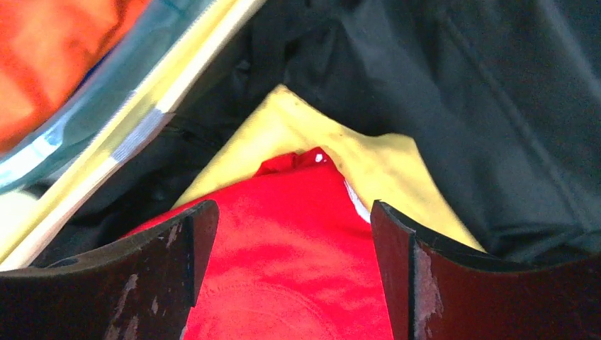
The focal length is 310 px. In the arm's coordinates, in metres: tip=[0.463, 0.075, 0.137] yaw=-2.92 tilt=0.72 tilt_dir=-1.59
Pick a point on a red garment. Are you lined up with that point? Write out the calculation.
Red garment: at (293, 281)
Where the gripper would land if it went straight down: (279, 180)
Offset right in the picture ≈ 0.010 m
Offset up in the picture ≈ -0.081 m
Picture right, in the arm's axes = (cos(yaw), sin(yaw)) = (cos(-2.92), sin(-2.92)) = (-0.976, -0.220)
Picture up, in the arm's axes = (-sin(yaw), cos(yaw)) = (0.220, -0.976)
Move = offset right × picture right + offset up × picture up = 0.010 × (-0.976, -0.220) + (-0.081) × (0.220, -0.976) = (-0.028, 0.077) m
New position = tip + move = (0.463, 0.075) + (-0.028, 0.077) = (0.435, 0.152) m
Length of the move = √((-0.028)² + 0.077²) = 0.082 m
Lined up (within 0.02 m)? 0.082 ≥ 0.02, so no
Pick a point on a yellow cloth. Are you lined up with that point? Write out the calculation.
Yellow cloth: at (380, 164)
Where the gripper would land if it went straight down: (279, 180)
Offset right in the picture ≈ 0.081 m
Offset up in the picture ≈ 0.005 m
Picture right, in the arm's axes = (cos(yaw), sin(yaw)) = (cos(-2.92), sin(-2.92)) = (-0.976, -0.220)
Picture up, in the arm's axes = (-sin(yaw), cos(yaw)) = (0.220, -0.976)
Move = offset right × picture right + offset up × picture up = 0.081 × (-0.976, -0.220) + 0.005 × (0.220, -0.976) = (-0.078, -0.023) m
New position = tip + move = (0.463, 0.075) + (-0.078, -0.023) = (0.385, 0.052) m
Length of the move = √((-0.078)² + (-0.023)²) = 0.081 m
Lined up (within 0.02 m)? 0.081 ≥ 0.02, so no
